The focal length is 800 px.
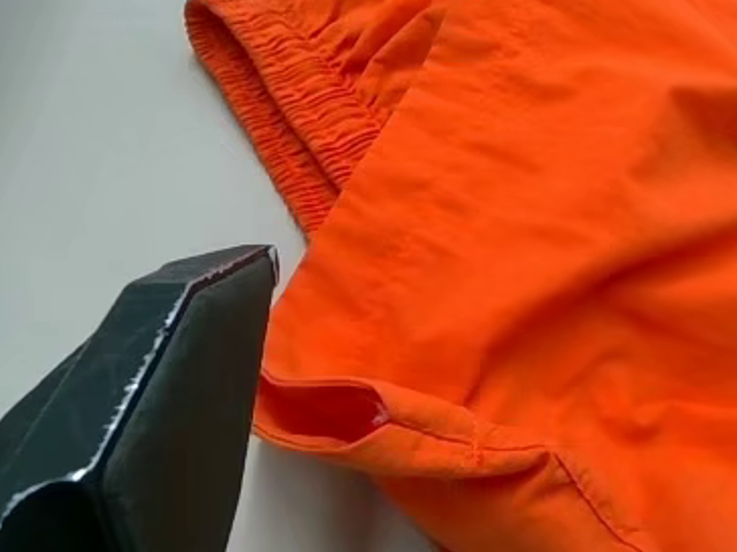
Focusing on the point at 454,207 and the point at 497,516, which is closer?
the point at 497,516

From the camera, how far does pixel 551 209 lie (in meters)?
0.224

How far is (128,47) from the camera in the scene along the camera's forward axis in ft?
0.961

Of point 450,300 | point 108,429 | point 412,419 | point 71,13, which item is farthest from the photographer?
point 71,13

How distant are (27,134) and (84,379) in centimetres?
21.9

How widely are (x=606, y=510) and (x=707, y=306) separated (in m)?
0.075

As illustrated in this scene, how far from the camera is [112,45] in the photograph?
11.50 inches

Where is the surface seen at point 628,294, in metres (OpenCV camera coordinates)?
(0.072, 0.005, 0.218)

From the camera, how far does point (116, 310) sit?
78 mm

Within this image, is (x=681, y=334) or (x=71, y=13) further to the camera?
(x=71, y=13)

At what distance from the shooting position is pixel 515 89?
0.249m

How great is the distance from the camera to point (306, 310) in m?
0.213

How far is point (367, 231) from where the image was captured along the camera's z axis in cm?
22.2

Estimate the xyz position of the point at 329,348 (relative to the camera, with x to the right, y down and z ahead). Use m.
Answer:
(-0.009, 0.018, 0.208)

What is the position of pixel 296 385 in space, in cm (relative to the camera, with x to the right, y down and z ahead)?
(-1.3, 2.0, 15.8)

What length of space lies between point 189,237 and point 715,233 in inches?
6.20

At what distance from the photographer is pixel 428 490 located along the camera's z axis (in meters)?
0.170

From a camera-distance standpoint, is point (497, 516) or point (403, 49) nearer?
point (497, 516)

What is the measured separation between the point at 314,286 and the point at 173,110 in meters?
0.102

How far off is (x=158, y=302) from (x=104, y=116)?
214mm

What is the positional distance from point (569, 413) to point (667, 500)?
0.104 ft

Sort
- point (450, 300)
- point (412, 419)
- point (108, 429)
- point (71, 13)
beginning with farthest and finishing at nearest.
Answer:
point (71, 13)
point (450, 300)
point (412, 419)
point (108, 429)

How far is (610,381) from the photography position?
0.697 feet
